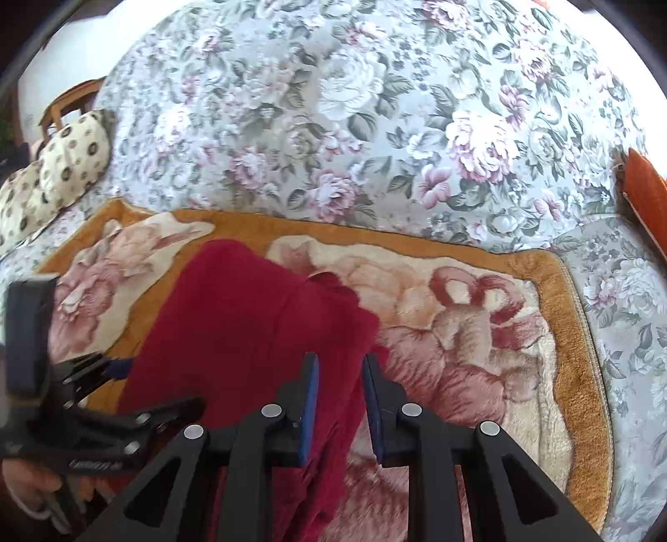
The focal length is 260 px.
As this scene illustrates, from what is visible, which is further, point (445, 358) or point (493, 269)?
point (493, 269)

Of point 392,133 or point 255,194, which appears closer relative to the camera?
point 392,133

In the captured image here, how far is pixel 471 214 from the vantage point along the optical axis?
33.6 cm

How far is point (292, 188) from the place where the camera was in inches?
15.35

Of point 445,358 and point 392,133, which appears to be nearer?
point 445,358

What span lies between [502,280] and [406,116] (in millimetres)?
275

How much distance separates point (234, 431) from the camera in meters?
0.07

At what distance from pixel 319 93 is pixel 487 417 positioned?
0.48 meters

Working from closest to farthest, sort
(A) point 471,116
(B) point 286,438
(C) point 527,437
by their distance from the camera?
1. (B) point 286,438
2. (C) point 527,437
3. (A) point 471,116

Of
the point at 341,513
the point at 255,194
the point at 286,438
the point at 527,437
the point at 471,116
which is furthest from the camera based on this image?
the point at 255,194

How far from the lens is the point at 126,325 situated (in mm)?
253

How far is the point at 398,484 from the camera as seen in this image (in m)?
0.15

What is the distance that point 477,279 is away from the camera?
304 millimetres

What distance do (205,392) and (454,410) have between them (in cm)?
19.8

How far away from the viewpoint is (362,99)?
12.13 inches

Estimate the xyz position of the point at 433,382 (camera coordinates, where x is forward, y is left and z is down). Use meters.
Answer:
(0.211, -0.088, 0.078)

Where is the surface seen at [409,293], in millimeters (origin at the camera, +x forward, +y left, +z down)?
(288, -85, -3)

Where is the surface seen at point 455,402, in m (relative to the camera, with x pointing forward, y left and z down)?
(0.195, -0.105, 0.093)

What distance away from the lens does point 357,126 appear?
1.070 ft

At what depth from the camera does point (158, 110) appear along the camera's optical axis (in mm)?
364

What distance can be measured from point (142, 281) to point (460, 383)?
0.43 meters

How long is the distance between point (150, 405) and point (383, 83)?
0.48 meters

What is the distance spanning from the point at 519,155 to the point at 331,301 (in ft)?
1.21
